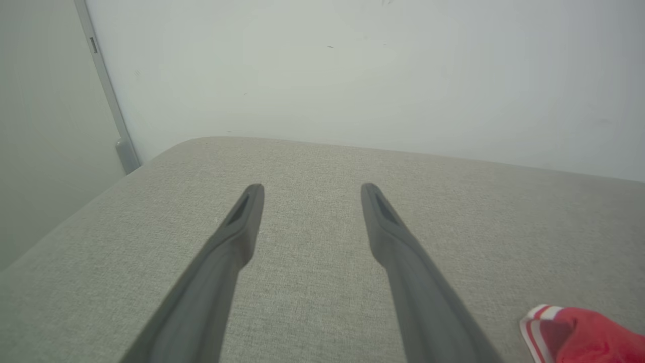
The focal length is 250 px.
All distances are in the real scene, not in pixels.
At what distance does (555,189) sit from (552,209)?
71 millimetres

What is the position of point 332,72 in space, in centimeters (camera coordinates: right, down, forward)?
(2.9, -23.4, 57.5)

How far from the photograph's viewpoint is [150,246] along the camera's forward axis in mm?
246

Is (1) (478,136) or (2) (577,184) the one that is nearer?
(2) (577,184)

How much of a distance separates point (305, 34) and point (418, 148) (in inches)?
15.19

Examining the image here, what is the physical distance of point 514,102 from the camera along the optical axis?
1.769ft

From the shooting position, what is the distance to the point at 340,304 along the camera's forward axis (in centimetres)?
20.2

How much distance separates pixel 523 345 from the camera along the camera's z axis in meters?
0.18

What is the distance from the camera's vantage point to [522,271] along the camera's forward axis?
23.2 centimetres

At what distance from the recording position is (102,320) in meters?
0.18

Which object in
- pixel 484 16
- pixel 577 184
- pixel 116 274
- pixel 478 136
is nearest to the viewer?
pixel 116 274

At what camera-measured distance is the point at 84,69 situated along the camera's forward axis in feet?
2.07

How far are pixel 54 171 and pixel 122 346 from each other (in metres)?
0.68

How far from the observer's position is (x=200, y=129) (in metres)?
0.72

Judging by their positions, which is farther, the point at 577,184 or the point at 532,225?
the point at 577,184

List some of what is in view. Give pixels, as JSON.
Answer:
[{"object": "garment", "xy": [590, 333]}]

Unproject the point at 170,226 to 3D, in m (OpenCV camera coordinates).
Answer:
(-0.166, 0.059, 0.270)
